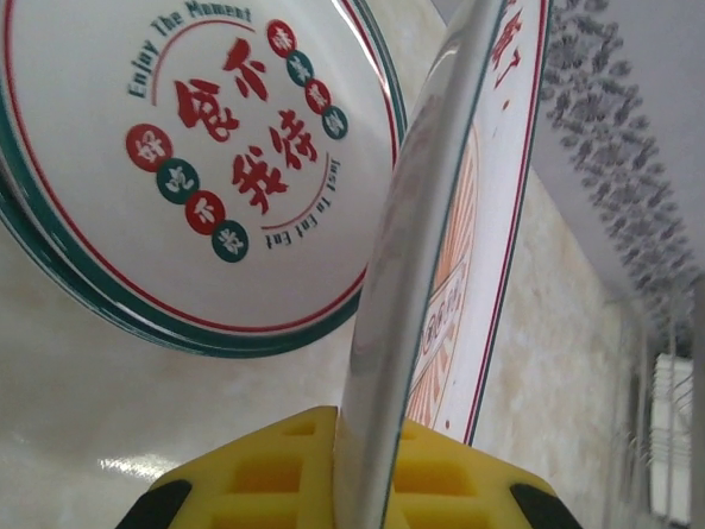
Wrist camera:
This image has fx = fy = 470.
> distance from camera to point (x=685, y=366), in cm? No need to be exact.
Somewhere near 65 cm.
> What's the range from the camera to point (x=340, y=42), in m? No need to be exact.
Close to 0.22 m.
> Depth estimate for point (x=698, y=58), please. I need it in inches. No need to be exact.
Somewhere near 13 in.
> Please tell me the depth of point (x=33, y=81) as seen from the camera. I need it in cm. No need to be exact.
About 13 cm from the camera.
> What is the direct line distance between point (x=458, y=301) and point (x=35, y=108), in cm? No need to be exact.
About 14 cm.
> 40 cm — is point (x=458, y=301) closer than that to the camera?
Yes.
